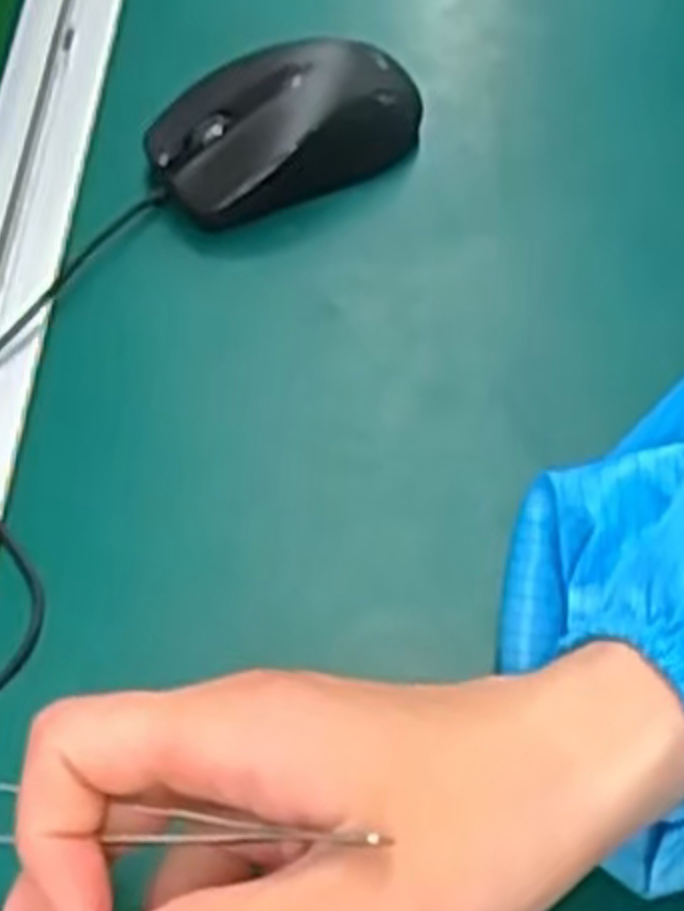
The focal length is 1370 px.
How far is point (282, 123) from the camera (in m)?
0.507
